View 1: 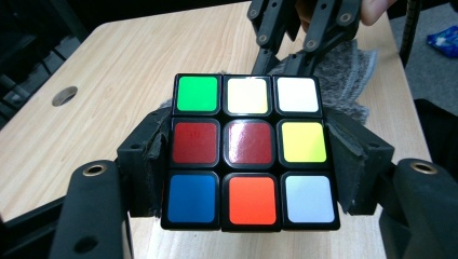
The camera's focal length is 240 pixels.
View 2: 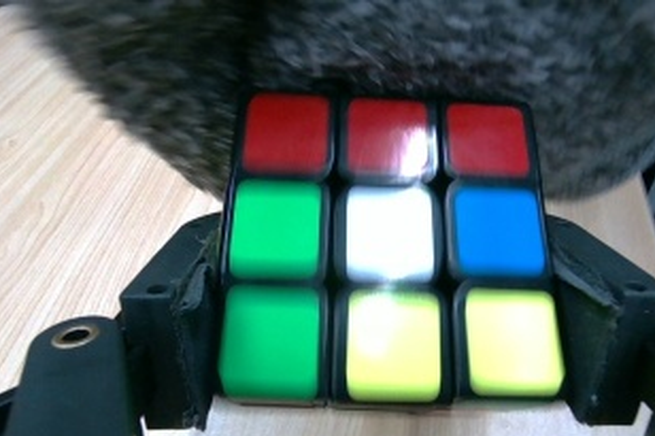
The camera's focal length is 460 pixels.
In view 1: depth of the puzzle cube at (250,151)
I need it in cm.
Close to 8.4 centimeters.
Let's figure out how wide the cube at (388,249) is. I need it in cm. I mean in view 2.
I'd say 1.5 centimeters.
